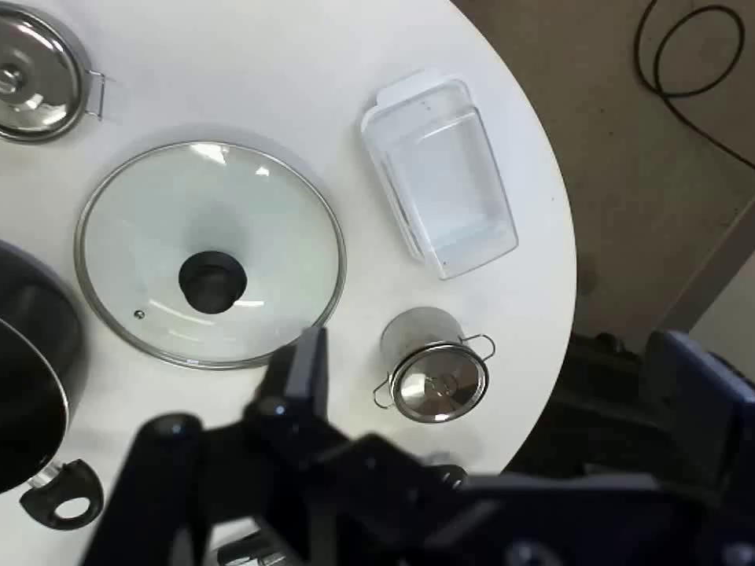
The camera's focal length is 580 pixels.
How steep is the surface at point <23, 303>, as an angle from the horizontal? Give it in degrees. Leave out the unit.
77
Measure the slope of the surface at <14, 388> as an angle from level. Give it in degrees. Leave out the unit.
23
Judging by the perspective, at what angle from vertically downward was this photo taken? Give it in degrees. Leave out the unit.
30
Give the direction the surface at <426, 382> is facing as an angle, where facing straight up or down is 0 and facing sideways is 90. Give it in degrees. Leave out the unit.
5
